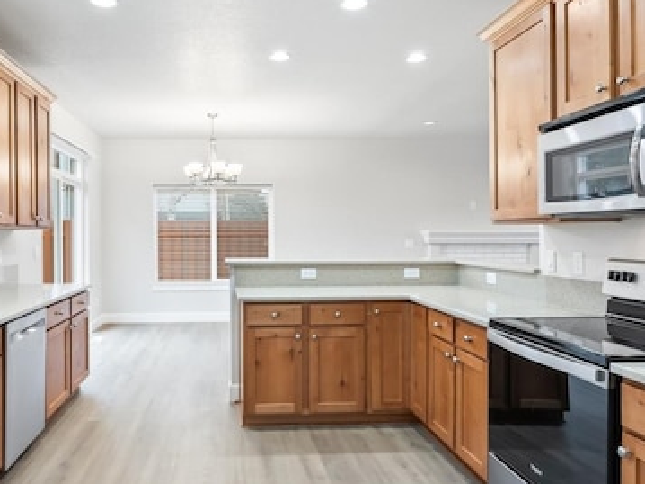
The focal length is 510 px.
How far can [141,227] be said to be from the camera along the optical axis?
7278mm

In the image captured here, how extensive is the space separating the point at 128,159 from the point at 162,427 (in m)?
4.85

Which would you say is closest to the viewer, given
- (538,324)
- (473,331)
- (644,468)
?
(644,468)

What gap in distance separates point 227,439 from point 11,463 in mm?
1254

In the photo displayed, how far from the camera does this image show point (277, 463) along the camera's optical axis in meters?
2.98

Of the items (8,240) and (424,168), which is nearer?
(8,240)

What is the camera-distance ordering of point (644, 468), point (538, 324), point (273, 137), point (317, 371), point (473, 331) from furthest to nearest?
point (273, 137), point (317, 371), point (473, 331), point (538, 324), point (644, 468)

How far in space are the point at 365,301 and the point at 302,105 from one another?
2955 mm

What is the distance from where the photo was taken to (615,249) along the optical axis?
2.62 metres

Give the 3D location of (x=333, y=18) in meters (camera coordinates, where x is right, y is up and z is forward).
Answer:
(0.05, 1.48, 3.40)

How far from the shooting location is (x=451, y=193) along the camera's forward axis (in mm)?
8202

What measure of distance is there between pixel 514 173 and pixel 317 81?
100 inches

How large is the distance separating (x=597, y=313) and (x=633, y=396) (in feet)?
3.71

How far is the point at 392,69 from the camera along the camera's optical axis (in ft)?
15.1

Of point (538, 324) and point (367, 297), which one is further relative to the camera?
point (367, 297)

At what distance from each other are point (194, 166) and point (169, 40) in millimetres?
2384

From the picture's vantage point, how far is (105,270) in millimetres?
7160

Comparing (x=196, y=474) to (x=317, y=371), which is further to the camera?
(x=317, y=371)

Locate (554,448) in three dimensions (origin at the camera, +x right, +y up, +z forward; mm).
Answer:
(856, -777, 2069)

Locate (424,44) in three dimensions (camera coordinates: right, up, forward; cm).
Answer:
(75, 151, 399)

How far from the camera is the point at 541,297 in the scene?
318 centimetres

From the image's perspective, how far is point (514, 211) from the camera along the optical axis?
2.84m

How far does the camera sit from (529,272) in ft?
10.8
